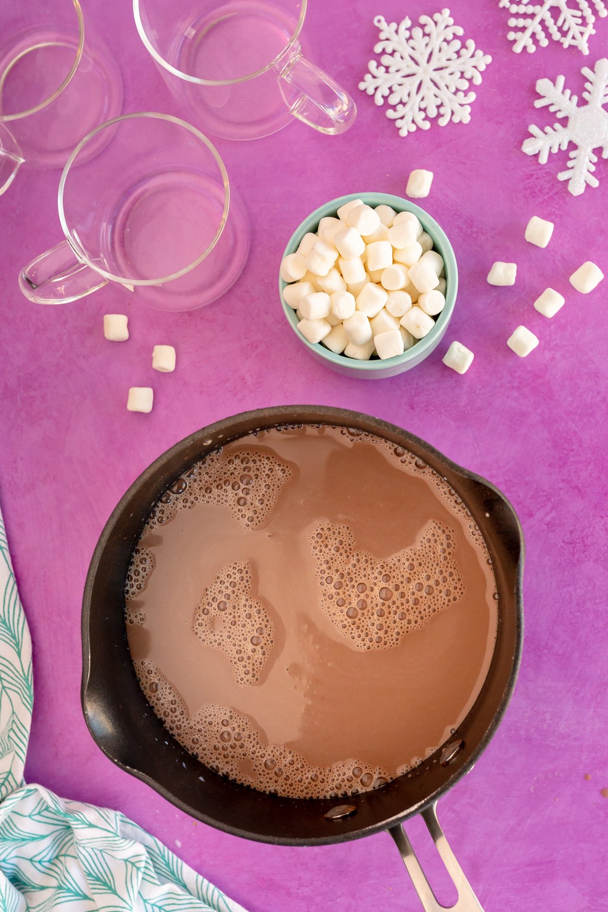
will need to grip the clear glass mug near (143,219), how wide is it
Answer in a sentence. The width of the clear glass mug near (143,219) is 113 mm.
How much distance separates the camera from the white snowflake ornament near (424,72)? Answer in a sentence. The camera is separated from the white snowflake ornament near (424,72) by 524 mm.
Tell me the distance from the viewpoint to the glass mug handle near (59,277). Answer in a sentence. As far as I can tell, the glass mug handle near (59,277) is 506 mm from the camera.
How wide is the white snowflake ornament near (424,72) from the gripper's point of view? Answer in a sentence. The width of the white snowflake ornament near (424,72) is 67 mm.
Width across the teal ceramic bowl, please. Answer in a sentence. The real width of the teal ceramic bowl is roughly 84 mm.
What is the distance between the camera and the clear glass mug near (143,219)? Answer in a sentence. Along the camera's viewing axis, the clear glass mug near (143,219) is 536 mm out.
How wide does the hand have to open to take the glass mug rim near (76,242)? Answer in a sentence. The real width of the glass mug rim near (76,242) is roughly 80 mm.
